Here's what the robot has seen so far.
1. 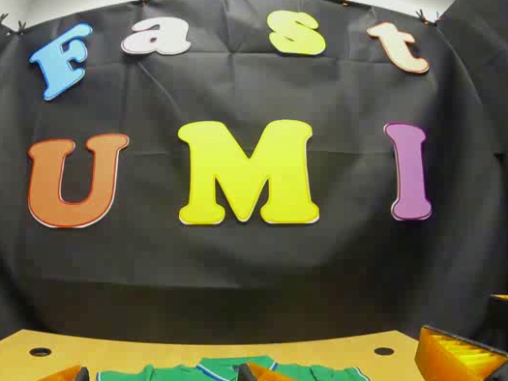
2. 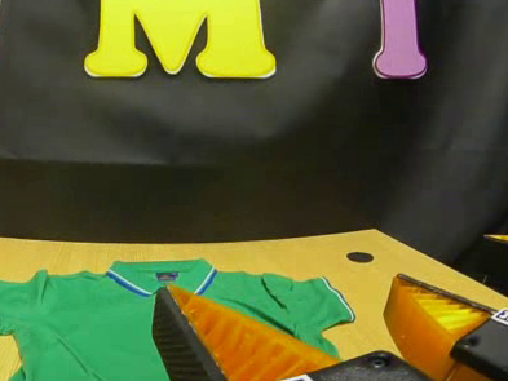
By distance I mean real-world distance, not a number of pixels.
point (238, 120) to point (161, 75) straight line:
15.6 cm.
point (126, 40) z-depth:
62.3 cm.
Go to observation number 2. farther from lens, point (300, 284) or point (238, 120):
Point (238, 120).
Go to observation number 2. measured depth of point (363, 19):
73.1 cm.
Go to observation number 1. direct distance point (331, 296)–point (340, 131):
48.1 cm.
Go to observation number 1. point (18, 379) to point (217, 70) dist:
96.1 cm.
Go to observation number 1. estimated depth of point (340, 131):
80.9 cm.
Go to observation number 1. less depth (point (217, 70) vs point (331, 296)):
Point (331, 296).
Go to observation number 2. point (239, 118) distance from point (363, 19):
33.8 cm.
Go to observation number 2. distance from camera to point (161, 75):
65.2 cm.
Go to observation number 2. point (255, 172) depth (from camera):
74.1 cm.
